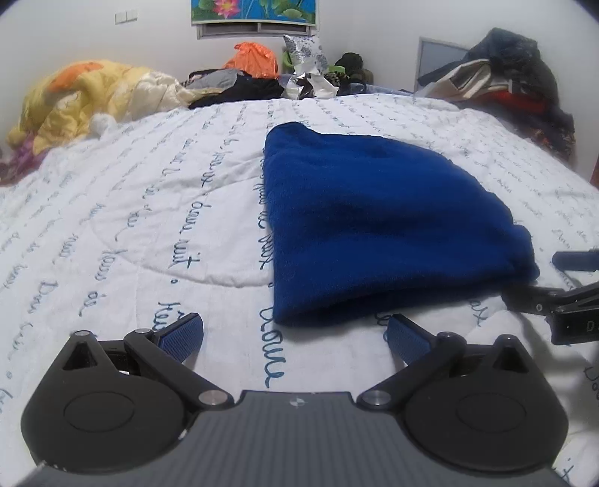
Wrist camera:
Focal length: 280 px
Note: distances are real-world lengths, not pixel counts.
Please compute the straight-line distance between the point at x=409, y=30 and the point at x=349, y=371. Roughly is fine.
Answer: 2852 mm
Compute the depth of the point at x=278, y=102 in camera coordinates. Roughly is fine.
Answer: 665 mm
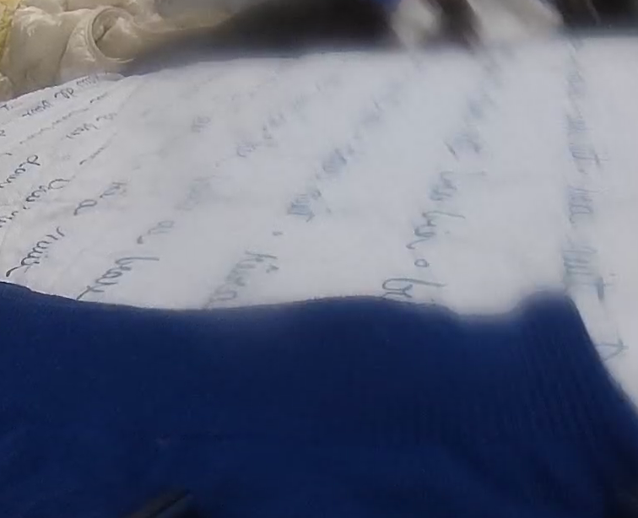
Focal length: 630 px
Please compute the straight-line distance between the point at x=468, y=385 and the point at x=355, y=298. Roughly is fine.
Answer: 60 mm
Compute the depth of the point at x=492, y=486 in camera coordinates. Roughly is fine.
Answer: 133 mm
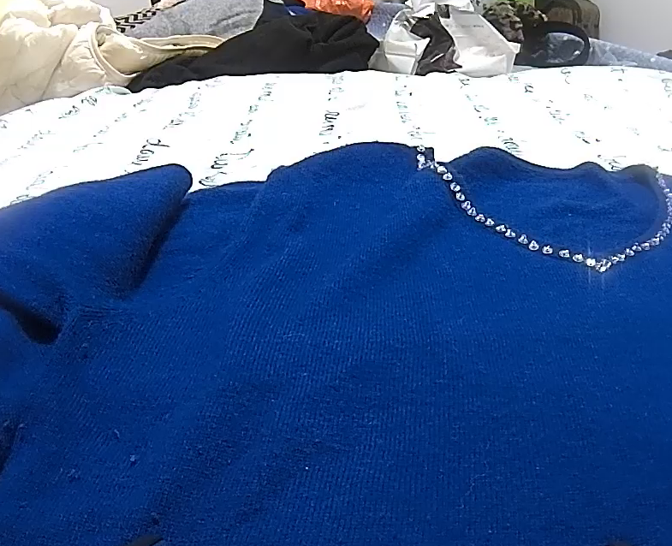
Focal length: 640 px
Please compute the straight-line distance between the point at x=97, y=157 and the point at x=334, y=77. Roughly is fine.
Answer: 292 mm
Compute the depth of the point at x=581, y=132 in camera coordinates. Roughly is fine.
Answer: 478 mm
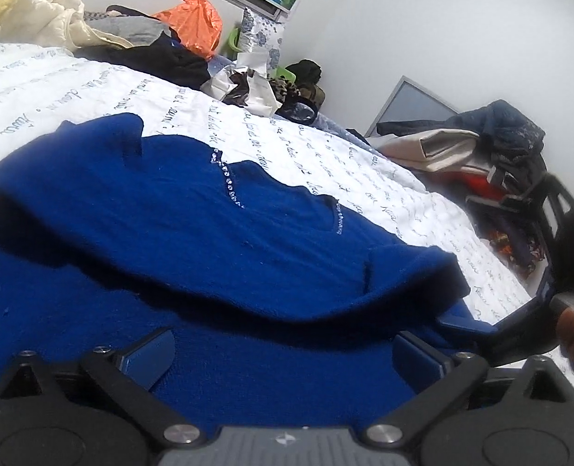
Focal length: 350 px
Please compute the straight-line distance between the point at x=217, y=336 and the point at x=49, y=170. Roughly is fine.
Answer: 128 mm
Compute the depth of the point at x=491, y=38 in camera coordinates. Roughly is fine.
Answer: 1784 mm
